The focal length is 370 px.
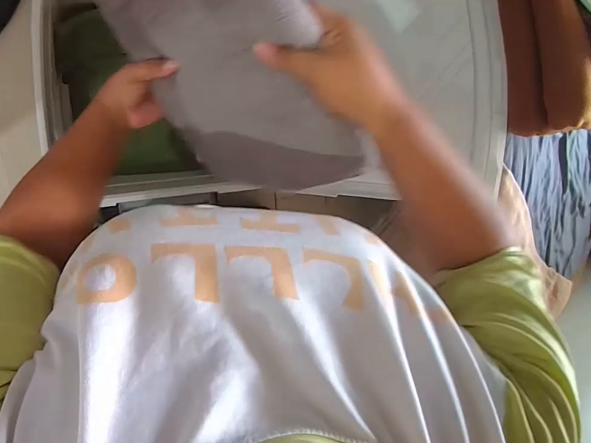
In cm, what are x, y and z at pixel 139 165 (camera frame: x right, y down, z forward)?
(-28.6, -10.2, 63.6)

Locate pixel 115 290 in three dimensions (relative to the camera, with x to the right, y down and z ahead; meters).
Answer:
(-0.093, 0.039, 0.178)

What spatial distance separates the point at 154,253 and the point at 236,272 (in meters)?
0.05

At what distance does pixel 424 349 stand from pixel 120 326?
0.554ft

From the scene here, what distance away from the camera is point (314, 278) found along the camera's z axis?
0.727ft

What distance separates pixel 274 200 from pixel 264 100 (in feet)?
2.06

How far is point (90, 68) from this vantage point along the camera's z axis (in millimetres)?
514

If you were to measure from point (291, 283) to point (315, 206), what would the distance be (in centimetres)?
66.6

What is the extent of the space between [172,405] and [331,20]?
26.5cm

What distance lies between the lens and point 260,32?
0.24 m

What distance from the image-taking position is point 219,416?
0.15m

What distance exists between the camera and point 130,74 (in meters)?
0.35

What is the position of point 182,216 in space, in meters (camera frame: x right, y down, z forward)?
(-0.074, -0.003, 0.236)

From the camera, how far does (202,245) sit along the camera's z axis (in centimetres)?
21.6

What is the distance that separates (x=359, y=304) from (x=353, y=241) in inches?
2.21

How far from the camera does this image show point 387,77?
0.894ft

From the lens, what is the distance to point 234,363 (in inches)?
6.71

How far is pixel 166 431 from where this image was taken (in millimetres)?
133
